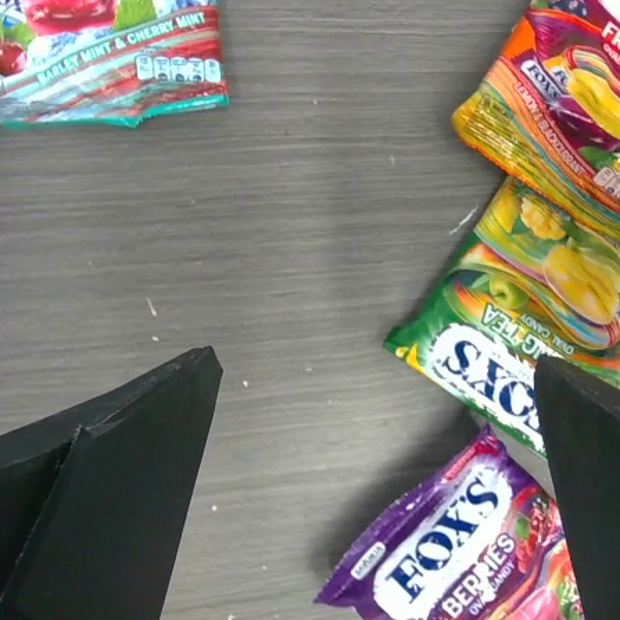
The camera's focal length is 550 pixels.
Measure the gap from the fingertips to the orange packet @ (x=586, y=107).
A. 8.8in
B. 4.4in
C. 2.2in
D. 17.6in

A

Check: the purple packet @ (x=466, y=555) lies to the left of the end effector?
A. No
B. Yes

A

